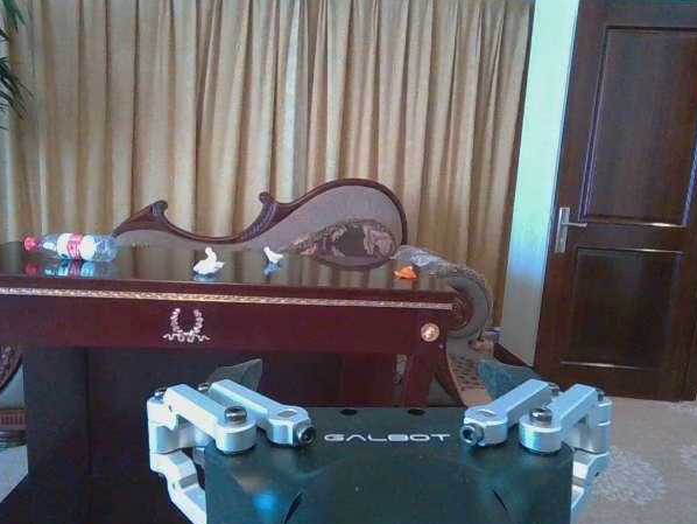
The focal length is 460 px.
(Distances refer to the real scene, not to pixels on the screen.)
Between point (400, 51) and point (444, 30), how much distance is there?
0.344 m

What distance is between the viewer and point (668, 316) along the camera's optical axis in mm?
2391

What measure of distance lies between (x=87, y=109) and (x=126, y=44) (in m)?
0.466

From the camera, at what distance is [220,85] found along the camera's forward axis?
2.953 metres

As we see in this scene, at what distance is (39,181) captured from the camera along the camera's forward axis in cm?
285.5

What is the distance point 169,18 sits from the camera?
283.5cm

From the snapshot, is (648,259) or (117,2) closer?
(648,259)

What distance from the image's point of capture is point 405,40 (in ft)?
10.062

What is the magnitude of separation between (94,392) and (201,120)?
6.722 feet

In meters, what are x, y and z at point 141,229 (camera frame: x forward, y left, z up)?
(2.465, 1.121, 0.176)

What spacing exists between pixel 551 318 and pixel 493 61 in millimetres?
1834

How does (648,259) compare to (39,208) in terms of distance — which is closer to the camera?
(648,259)

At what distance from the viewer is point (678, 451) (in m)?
1.967

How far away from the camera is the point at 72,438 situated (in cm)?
139.0

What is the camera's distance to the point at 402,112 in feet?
10.327

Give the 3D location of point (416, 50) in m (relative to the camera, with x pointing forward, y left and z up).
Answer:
(3.073, -0.461, 1.426)

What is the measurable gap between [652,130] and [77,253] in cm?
255.7

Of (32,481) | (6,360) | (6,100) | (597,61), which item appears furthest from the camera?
(6,100)

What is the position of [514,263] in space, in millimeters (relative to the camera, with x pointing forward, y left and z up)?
(2838, -1035, -8)

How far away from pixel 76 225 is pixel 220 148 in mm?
1061

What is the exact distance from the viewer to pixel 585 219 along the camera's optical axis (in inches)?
92.91

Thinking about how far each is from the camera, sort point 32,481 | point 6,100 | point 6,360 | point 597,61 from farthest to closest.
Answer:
point 6,100, point 597,61, point 6,360, point 32,481

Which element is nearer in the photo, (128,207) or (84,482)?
(84,482)
